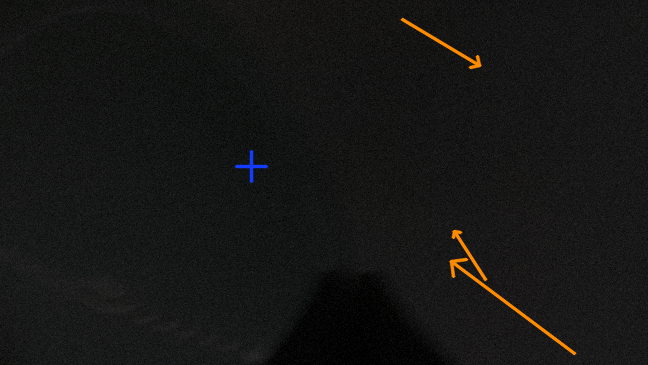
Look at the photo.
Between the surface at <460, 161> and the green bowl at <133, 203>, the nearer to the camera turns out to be the green bowl at <133, 203>.
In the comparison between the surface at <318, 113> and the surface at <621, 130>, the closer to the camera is the surface at <621, 130>.
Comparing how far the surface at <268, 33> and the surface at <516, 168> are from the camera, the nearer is the surface at <516, 168>.
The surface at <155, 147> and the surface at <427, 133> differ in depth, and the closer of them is the surface at <155, 147>.
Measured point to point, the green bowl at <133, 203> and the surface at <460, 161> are 16.5 cm apart.
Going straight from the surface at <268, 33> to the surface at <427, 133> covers 11.2 cm.
